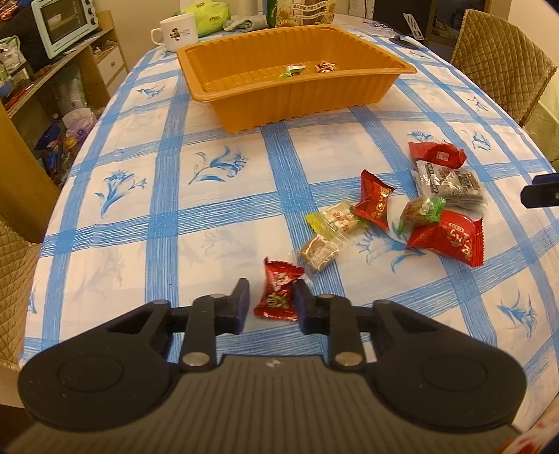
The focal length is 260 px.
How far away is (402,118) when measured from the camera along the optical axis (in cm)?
29.6

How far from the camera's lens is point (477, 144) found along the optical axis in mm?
273

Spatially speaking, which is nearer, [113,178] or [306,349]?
[306,349]

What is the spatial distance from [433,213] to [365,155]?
0.341 ft

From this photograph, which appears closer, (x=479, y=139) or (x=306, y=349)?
(x=306, y=349)

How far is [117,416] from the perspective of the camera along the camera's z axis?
35 mm

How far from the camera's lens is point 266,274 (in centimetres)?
16.4

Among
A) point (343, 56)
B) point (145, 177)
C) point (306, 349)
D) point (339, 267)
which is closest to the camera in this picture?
point (306, 349)

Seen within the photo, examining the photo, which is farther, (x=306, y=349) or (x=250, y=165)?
(x=250, y=165)

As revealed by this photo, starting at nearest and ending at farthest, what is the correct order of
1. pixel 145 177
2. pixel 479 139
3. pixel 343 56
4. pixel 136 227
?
pixel 136 227, pixel 145 177, pixel 479 139, pixel 343 56

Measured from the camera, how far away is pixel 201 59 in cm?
33.4

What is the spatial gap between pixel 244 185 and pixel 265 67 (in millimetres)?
263

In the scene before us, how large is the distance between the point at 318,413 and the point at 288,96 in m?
0.27

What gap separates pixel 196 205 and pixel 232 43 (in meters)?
0.28

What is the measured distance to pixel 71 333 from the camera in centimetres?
15.4

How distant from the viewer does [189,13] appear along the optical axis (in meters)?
0.49

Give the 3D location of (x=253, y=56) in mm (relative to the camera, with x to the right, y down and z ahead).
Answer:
(-31, -265, 359)

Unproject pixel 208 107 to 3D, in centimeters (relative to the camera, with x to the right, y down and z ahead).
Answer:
(-8.5, -15.0, 31.5)

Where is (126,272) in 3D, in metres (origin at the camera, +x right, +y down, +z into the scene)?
(-0.120, 0.042, 0.187)

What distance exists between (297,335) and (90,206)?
0.24 meters

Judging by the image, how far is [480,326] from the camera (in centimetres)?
14.7

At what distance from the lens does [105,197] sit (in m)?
0.23

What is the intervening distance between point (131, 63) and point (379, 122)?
4.696 ft
